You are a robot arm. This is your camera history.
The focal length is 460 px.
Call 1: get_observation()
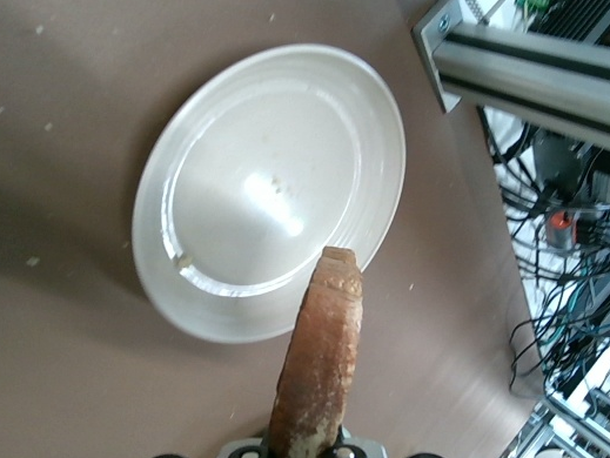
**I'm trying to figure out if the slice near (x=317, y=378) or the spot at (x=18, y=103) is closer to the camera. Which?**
The slice near (x=317, y=378)

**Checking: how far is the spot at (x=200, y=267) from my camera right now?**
Around 29.9cm

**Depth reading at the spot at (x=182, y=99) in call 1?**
Around 25.1cm

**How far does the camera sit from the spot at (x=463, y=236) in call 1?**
Around 50.6cm

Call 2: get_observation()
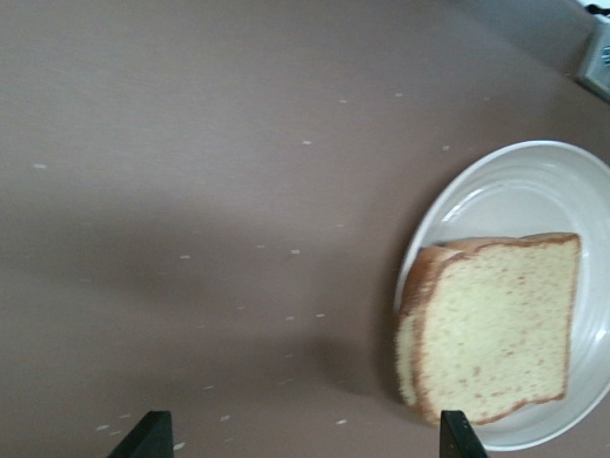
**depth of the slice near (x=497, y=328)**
Around 25.1cm

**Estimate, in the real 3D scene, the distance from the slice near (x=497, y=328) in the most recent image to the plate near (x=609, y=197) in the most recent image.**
Around 13.4cm

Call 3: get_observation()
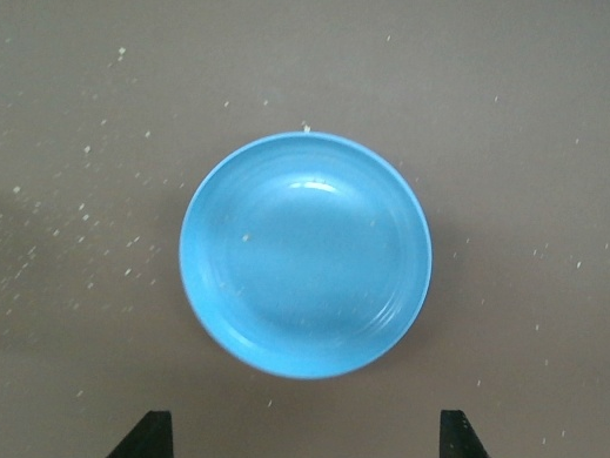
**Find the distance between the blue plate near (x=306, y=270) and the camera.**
Around 37.9cm

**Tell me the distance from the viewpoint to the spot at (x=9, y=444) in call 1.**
Around 28.1cm

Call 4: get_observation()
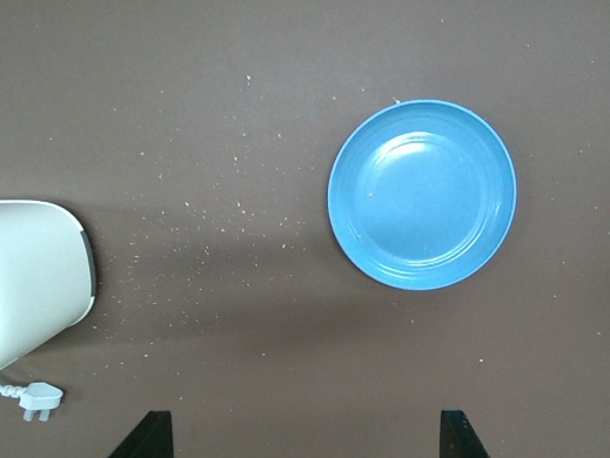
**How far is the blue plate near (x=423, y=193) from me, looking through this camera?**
Around 48.5cm

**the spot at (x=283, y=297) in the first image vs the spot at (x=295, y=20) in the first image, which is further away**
The spot at (x=283, y=297) in the first image

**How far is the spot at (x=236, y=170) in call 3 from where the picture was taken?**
Around 36.0cm

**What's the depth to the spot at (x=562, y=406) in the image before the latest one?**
Around 39.0cm

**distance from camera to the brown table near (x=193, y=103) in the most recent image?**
Around 47.8cm

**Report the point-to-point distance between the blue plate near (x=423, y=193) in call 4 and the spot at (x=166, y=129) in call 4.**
Around 27.7cm

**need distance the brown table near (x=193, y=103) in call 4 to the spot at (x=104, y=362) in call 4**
Around 30.1cm

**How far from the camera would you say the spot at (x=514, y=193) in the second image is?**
Around 28.8cm

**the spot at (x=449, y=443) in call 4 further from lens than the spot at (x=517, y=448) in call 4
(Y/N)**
N

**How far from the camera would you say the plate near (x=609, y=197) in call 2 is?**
Around 29.8cm

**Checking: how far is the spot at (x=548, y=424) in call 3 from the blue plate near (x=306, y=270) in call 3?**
Around 26.6cm

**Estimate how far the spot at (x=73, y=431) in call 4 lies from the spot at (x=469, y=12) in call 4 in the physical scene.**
Around 63.6cm

